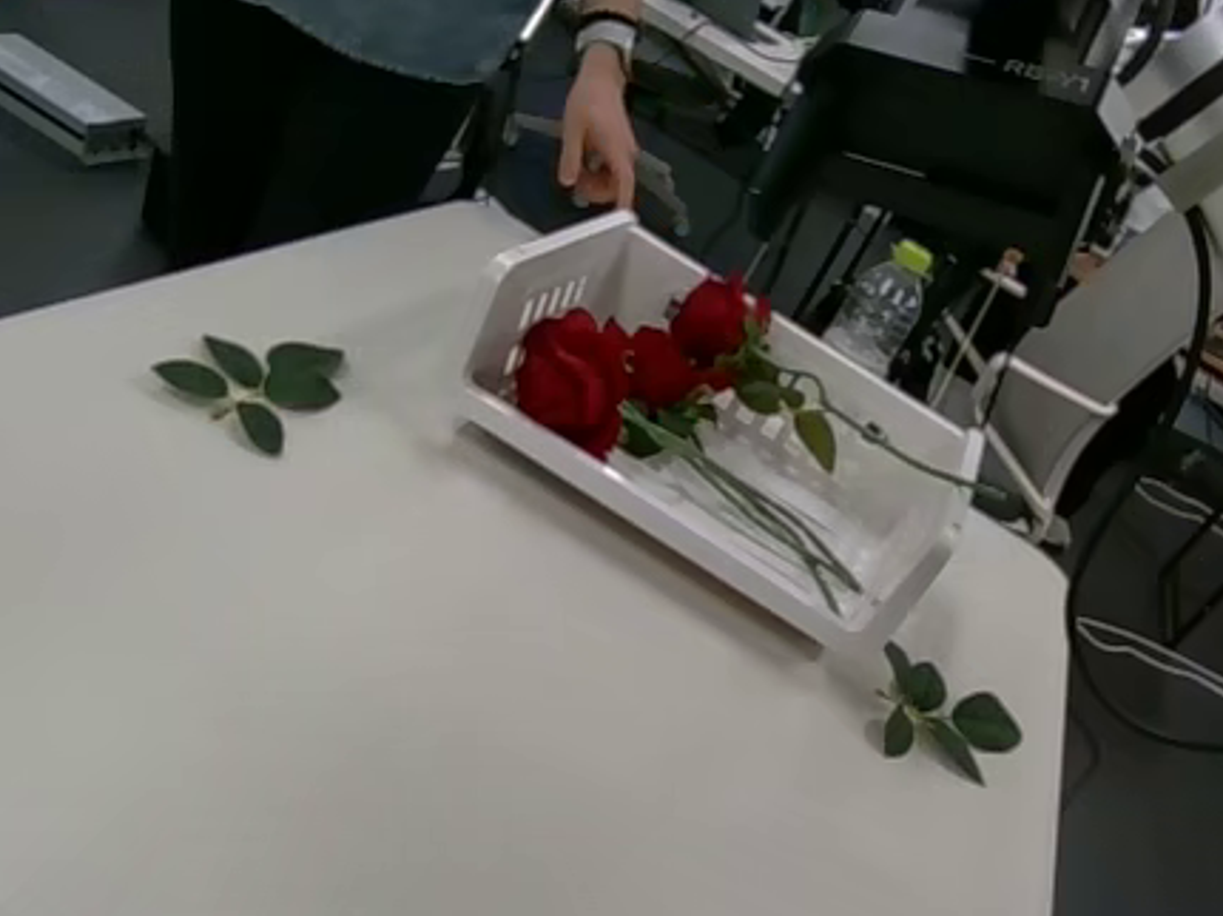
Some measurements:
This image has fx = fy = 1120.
> If a finger tracing straight across the picture must touch the red flower at (709, 325) before the leaf sprig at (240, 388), does it start from the right or left?
right
> To give the leaf sprig more sideways clearance from the red flower at (709, 325), which way should the leaf sprig be slid in the image, left or right?
left
